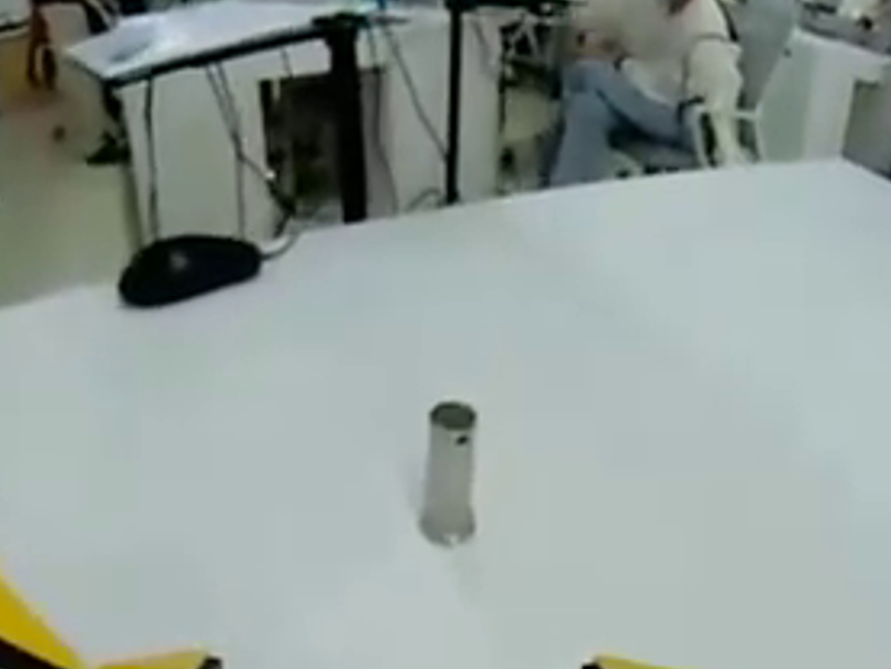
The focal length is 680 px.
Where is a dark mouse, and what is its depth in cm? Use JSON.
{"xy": [175, 268], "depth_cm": 47.4}
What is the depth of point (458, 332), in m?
0.436
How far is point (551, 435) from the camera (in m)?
0.351
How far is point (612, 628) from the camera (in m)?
0.251
